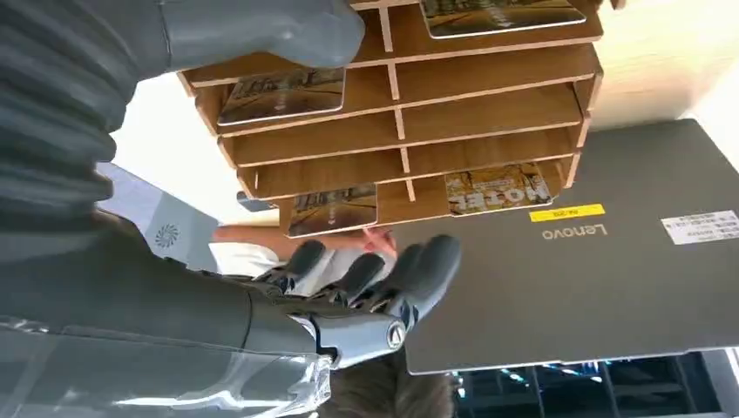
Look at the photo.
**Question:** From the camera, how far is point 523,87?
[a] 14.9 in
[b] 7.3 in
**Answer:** [b]

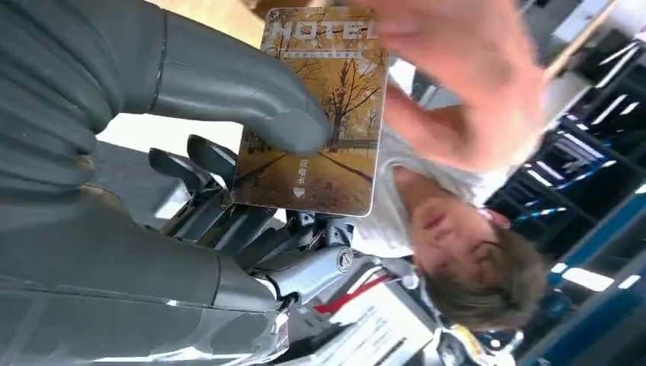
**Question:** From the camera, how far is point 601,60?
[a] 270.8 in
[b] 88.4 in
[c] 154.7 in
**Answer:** [b]

